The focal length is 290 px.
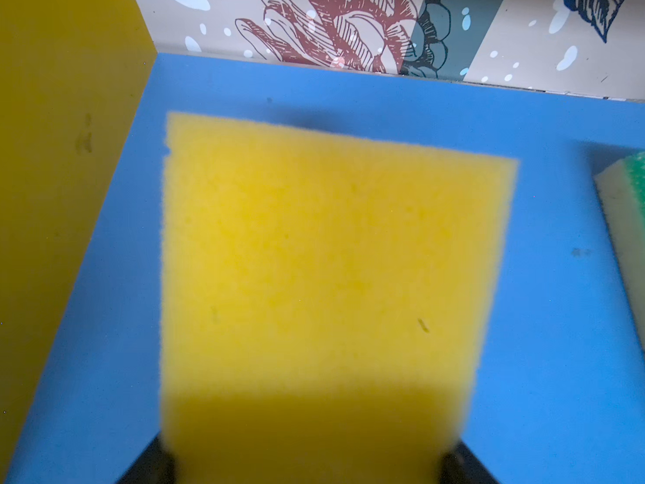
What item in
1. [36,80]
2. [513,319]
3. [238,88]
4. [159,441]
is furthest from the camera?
[238,88]

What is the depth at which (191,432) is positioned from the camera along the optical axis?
0.205 ft

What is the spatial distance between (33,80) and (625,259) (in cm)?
23.7

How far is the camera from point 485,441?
0.112 meters

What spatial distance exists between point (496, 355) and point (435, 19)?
14.50 inches

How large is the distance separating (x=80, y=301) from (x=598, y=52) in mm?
560

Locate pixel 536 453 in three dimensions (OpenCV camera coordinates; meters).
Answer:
(0.076, 0.070, 0.113)

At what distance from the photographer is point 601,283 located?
138 mm

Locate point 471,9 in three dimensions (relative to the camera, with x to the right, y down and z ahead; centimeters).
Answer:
(16.9, -24.8, 33.8)

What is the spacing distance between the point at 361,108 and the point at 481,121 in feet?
0.216

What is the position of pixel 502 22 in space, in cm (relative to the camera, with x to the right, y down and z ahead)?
(20.8, -24.0, 34.9)

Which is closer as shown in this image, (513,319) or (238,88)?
(513,319)

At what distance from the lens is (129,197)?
0.417 feet

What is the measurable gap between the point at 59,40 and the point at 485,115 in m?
0.194

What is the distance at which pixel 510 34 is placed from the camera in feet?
1.180

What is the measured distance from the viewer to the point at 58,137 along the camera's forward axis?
0.098m

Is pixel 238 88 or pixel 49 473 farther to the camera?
pixel 238 88

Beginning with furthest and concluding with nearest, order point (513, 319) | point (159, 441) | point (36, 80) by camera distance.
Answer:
point (513, 319) > point (36, 80) > point (159, 441)

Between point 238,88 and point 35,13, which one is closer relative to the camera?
point 35,13

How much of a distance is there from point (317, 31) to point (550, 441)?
40.6 centimetres

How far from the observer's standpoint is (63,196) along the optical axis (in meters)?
0.103

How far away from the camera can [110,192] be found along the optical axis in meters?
0.127

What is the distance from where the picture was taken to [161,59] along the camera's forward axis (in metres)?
0.157
